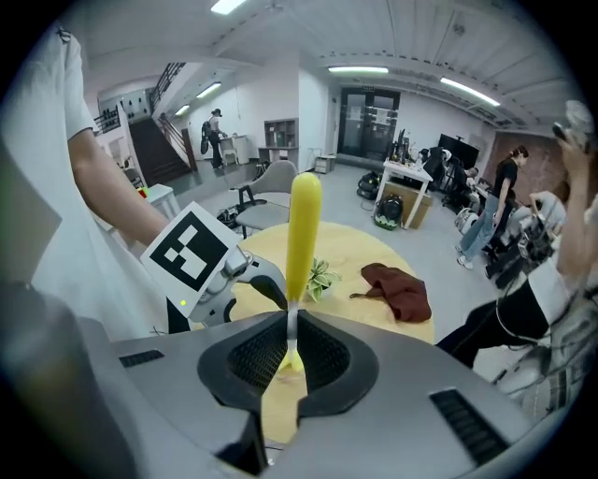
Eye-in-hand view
Relative to the camera, is the point at [257, 326] farther off than the point at [347, 279]? Answer yes or no. -> No.
Relative to the camera, is the point at [358, 326] farther off than the point at [361, 349]? Answer yes or no. -> Yes.
Relative to the camera, is the point at [278, 137] farther off than the point at [351, 335]? Answer yes or no. -> Yes.
What distance is the point at [342, 184] from the camera at in centimetres? -> 275.2 cm.
distance the point at [257, 326] and the point at [342, 184]
(in centimetres) -> 310.0 cm.
